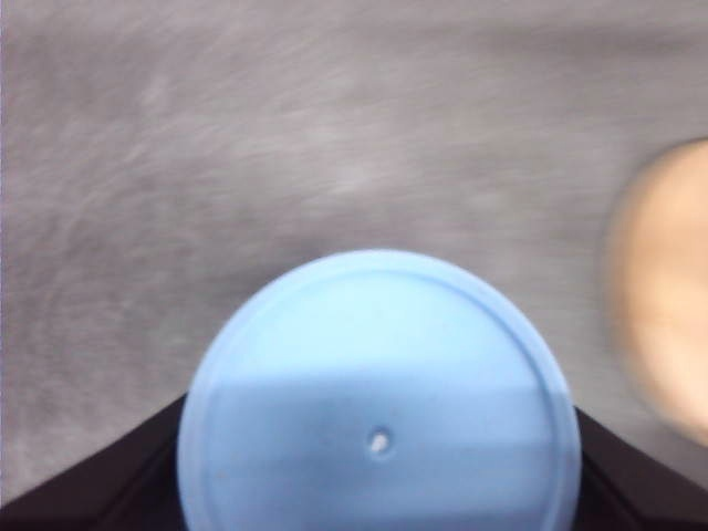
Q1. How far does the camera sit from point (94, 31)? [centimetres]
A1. The depth is 20.5 centimetres.

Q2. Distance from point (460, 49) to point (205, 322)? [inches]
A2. That's roughly 6.6 inches.

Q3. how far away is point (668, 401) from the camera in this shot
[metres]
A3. 0.220 metres, roughly.

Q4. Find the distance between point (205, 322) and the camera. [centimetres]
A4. Close to 19.5 centimetres.

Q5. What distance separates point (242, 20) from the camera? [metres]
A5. Depth: 0.218 metres.

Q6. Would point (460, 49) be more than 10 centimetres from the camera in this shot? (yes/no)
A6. yes

